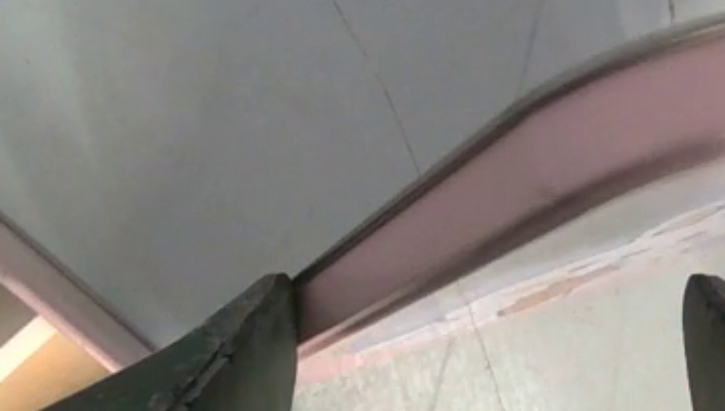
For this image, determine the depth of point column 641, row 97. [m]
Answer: approx. 0.088 m
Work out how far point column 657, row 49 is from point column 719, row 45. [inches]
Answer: approx. 0.3 in
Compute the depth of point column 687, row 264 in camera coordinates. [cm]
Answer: approx. 32.6 cm
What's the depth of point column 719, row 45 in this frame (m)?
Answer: approx. 0.087 m
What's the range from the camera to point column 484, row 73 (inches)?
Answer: approx. 10.3 in
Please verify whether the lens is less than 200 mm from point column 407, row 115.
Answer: no
